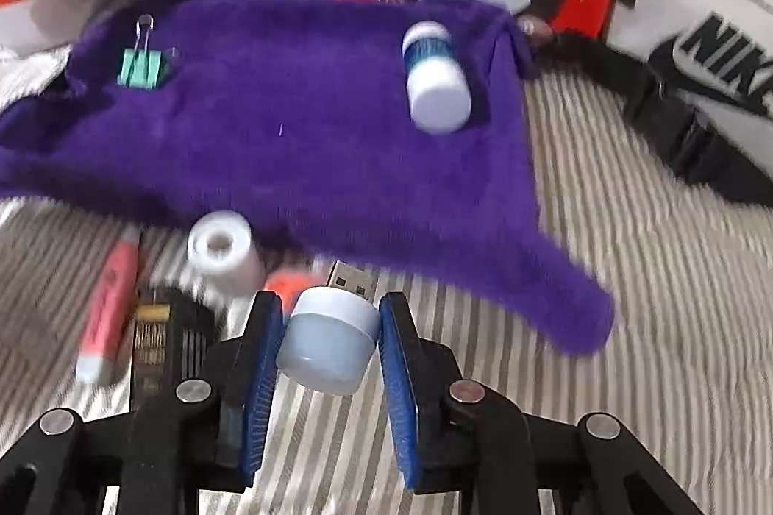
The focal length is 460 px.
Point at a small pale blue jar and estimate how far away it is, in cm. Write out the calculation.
Pixel: (329, 338)
Endpoints: (287, 326), (372, 354)
Apparent size = √((372 − 287)² + (354 − 326)²) = 89 px
Real size ≈ 2.2 cm
Distance = focal length × real size ÷ apparent size = 460 × 2.2 ÷ 89 = 11.4 cm
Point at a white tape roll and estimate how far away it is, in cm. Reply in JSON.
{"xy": [223, 249], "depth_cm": 19.3}
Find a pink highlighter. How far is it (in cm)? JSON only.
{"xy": [112, 301], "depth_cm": 19.4}
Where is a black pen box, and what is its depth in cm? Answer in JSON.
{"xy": [163, 338], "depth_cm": 18.0}
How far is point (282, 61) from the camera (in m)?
0.33
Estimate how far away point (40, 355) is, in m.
0.18
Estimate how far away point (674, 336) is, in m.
0.17
